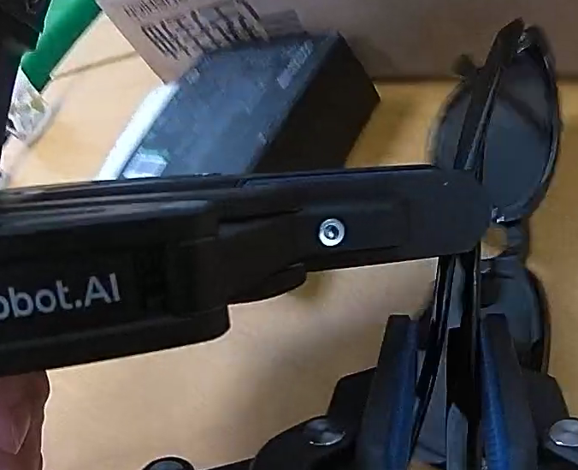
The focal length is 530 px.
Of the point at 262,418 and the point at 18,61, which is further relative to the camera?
the point at 262,418

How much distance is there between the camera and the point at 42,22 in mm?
139

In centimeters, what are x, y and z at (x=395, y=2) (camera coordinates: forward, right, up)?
(18.3, 3.7, 8.8)

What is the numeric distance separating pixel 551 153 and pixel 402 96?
10.0 centimetres

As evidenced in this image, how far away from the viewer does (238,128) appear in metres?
0.201

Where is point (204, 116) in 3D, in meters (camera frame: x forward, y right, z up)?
(0.223, -0.038, 0.049)

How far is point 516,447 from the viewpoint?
0.071 m

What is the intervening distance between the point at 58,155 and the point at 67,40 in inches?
28.79

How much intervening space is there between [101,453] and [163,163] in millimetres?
136

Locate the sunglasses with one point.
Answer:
[507, 128]

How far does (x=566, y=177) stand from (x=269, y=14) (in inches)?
5.87

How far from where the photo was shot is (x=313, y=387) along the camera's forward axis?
176mm

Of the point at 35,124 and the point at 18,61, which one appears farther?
the point at 35,124

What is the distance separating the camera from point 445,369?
116 millimetres

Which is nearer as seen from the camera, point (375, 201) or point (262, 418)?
point (375, 201)

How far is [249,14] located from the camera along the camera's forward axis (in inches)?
9.24

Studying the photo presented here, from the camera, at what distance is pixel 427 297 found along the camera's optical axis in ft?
0.545

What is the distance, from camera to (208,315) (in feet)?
0.287
